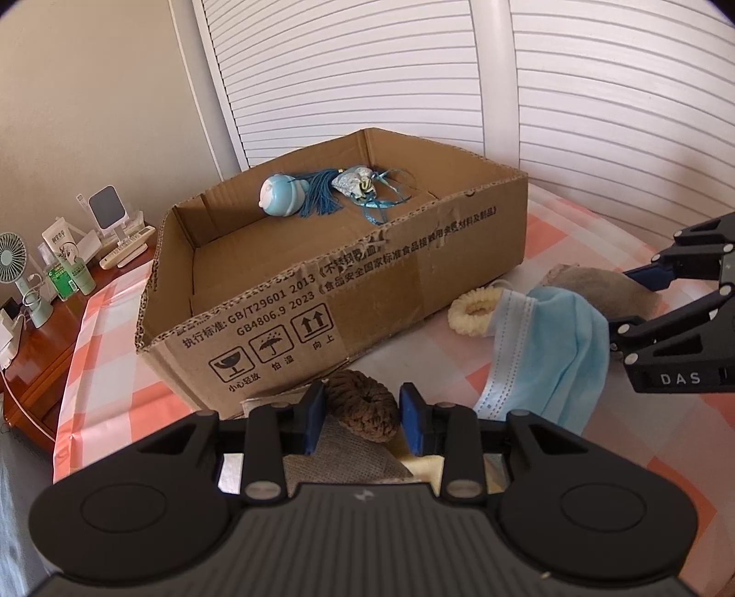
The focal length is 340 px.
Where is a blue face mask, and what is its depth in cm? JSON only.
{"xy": [552, 340], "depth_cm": 12.0}
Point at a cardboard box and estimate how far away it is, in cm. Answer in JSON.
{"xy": [253, 303], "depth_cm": 14.8}
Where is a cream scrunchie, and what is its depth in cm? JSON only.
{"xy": [471, 313], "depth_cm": 20.8}
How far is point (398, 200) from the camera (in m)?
0.317
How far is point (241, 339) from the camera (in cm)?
15.5
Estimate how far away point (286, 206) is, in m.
0.331
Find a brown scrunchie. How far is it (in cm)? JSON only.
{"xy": [361, 402], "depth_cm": 12.6}
